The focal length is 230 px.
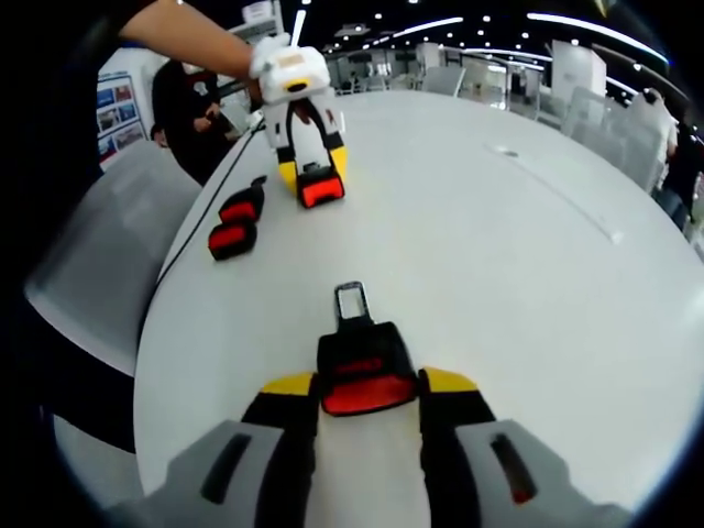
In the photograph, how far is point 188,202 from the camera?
368 millimetres

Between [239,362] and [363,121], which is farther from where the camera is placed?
[363,121]

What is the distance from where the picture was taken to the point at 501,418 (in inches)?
3.83

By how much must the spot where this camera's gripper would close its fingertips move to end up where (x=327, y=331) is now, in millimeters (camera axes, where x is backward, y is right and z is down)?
(-29, -26, -19)

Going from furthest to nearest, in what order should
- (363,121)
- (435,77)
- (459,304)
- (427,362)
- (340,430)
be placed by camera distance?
(435,77), (363,121), (459,304), (427,362), (340,430)

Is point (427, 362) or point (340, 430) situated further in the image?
point (427, 362)

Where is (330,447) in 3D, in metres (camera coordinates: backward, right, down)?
(-0.102, -0.017, 0.100)

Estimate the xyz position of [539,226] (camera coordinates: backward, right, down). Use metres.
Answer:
(-0.199, 0.200, -0.048)

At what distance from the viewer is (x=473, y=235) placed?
19.9cm

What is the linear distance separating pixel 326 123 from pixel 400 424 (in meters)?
0.300

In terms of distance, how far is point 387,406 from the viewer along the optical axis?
0.324 feet

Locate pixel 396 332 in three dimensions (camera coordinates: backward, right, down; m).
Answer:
(-0.123, 0.020, 0.035)

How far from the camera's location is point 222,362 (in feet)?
0.470

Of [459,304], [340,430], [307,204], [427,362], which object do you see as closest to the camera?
[340,430]

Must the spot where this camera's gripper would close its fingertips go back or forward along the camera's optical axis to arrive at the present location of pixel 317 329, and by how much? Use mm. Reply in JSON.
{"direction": "forward", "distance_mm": 31}

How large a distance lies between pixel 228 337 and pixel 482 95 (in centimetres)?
631.6

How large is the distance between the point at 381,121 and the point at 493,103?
18.749 feet

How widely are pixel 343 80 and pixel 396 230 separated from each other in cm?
623.1

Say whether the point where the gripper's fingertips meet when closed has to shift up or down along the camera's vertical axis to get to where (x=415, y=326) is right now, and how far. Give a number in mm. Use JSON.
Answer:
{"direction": "up", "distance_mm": 24}

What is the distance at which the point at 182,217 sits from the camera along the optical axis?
0.339 metres

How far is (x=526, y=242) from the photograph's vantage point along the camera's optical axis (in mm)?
185

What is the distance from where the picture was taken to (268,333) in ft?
0.518

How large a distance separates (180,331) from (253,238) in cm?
12.1

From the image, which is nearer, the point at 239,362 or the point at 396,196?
the point at 239,362

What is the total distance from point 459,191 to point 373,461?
278 mm

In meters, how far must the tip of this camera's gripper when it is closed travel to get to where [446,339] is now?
0.056

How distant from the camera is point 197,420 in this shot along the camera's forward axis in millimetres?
110
